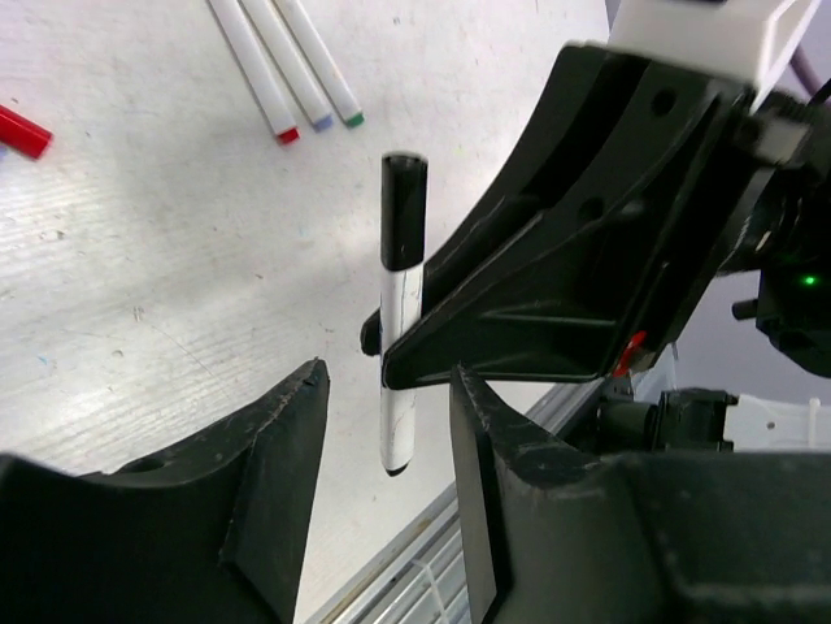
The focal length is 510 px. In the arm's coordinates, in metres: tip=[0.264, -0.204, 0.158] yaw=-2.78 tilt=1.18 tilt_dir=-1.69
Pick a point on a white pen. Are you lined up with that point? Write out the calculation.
White pen: at (257, 64)
Going straight down, the gripper lands at: (176, 365)
Gap right in the picture ≈ 0.030 m
Gap up in the picture ≈ 0.160 m
Picture right, in the arm's axes = (cos(yaw), sin(yaw)) = (cos(-2.78), sin(-2.78)) = (-0.935, -0.354)
Picture up, in the arm's axes = (-sin(yaw), cos(yaw)) = (0.354, -0.935)
Move = gap right × picture right + gap up × picture up = 0.030 × (-0.935, -0.354) + 0.160 × (0.354, -0.935) = (0.029, -0.160) m
New position = tip + move = (0.264, -0.204) + (0.029, -0.160) = (0.293, -0.364) m
Distance to move = √(0.029² + (-0.160)²) = 0.163 m
Lined up (within 0.02 m)? 0.163 ≥ 0.02, so no
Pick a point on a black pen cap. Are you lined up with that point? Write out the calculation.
Black pen cap: at (403, 169)
Going straight down, the gripper lands at: (176, 365)
Gap right in the picture ≈ -0.016 m (measured parallel to the ground, though from here the point appears right of the landing spot)
Gap up in the picture ≈ 0.052 m
Picture right, in the arm's axes = (cos(yaw), sin(yaw)) = (cos(-2.78), sin(-2.78)) = (-0.935, -0.354)
Picture up, in the arm's axes = (-sin(yaw), cos(yaw)) = (0.354, -0.935)
Move = gap right × picture right + gap up × picture up = -0.016 × (-0.935, -0.354) + 0.052 × (0.354, -0.935) = (0.033, -0.043) m
New position = tip + move = (0.264, -0.204) + (0.033, -0.043) = (0.297, -0.247) m
Distance to move = √(0.033² + (-0.043)²) = 0.054 m
Lined up (within 0.02 m)? 0.054 ≥ 0.02, so no
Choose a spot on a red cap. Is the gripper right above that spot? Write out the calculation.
Red cap: at (21, 135)
Going straight down, the gripper lands at: (176, 365)
Gap right in the picture ≈ -0.068 m
Gap up in the picture ≈ 0.091 m
Picture right, in the arm's axes = (cos(yaw), sin(yaw)) = (cos(-2.78), sin(-2.78)) = (-0.935, -0.354)
Picture up, in the arm's axes = (-sin(yaw), cos(yaw)) = (0.354, -0.935)
Move = gap right × picture right + gap up × picture up = -0.068 × (-0.935, -0.354) + 0.091 × (0.354, -0.935) = (0.096, -0.061) m
New position = tip + move = (0.264, -0.204) + (0.096, -0.061) = (0.360, -0.265) m
Distance to move = √(0.096² + (-0.061)²) = 0.114 m
Lined up (within 0.02 m)? 0.114 ≥ 0.02, so no
